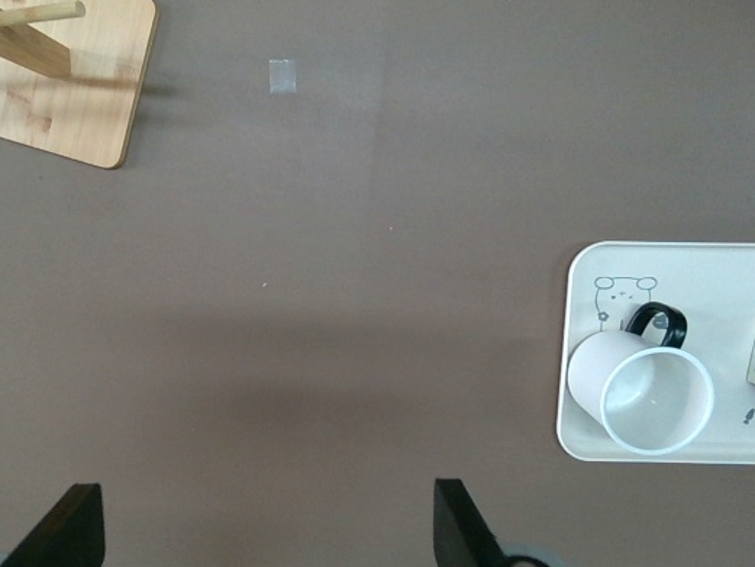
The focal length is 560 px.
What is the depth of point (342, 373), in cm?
55.7
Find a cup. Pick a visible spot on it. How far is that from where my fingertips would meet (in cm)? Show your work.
Where the fingertips would meet: at (272, 494), depth ≈ 16.4 cm
Cup: at (648, 392), depth ≈ 53.1 cm
Forward = object depth - fingertip depth = 53.1 - 16.4 = 36.7 cm
Right of the fingertips ≈ 33.6 cm
Down from the fingertips ≈ 4.3 cm
Distance = √(forward² + right² + down²) = √(36.7² + 33.6² + 4.3²) = 49.9 cm
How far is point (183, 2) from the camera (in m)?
0.51
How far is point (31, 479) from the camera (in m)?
0.58
